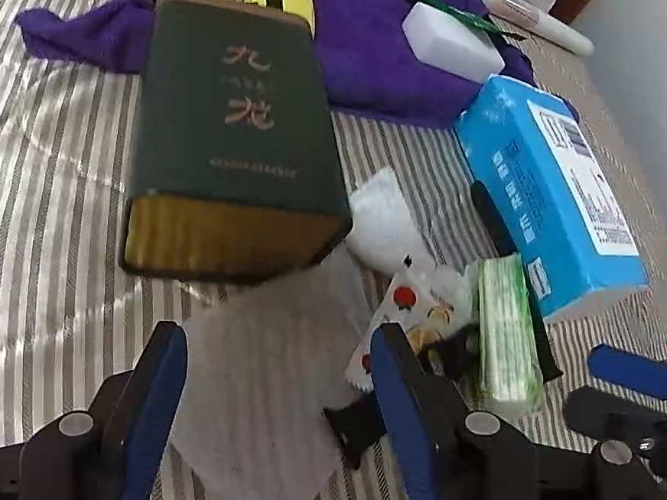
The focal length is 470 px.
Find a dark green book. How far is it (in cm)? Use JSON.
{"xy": [237, 189], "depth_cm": 15.1}
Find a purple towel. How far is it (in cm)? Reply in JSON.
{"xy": [372, 75], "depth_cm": 26.5}
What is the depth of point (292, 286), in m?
0.21
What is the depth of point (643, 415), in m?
0.12
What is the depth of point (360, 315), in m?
0.22
